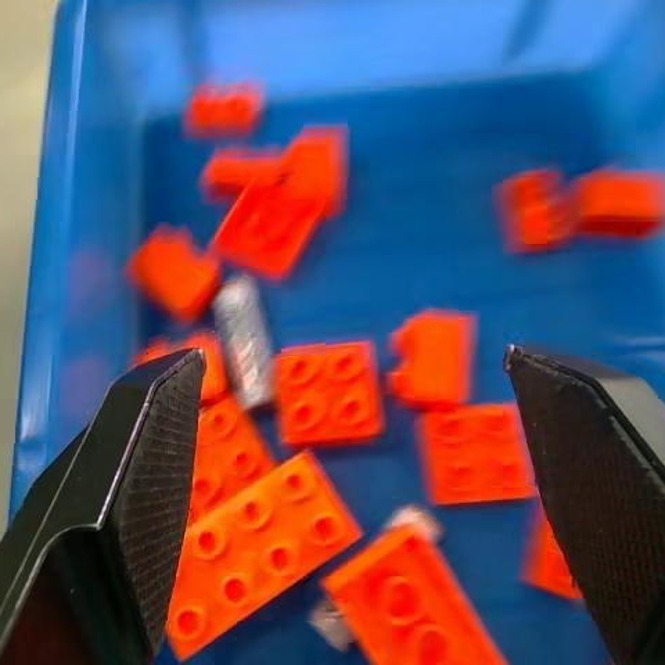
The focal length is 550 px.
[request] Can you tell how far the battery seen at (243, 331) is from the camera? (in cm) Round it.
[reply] 19cm
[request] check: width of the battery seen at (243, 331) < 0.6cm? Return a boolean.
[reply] False
